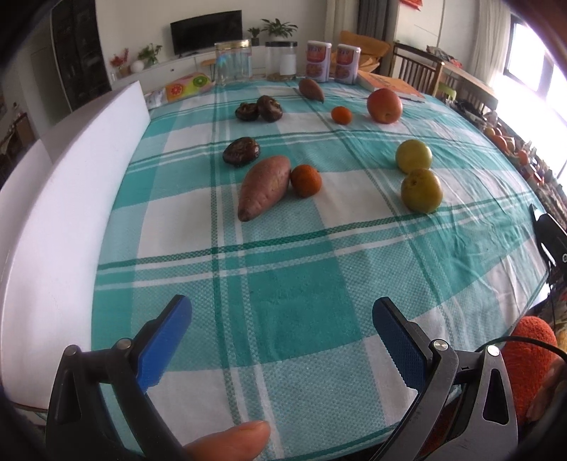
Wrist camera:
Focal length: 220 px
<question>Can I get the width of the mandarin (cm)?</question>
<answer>2.9</answer>
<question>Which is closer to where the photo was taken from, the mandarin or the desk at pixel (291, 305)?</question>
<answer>desk</answer>
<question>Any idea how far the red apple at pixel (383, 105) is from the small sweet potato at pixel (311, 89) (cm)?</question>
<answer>15.1</answer>
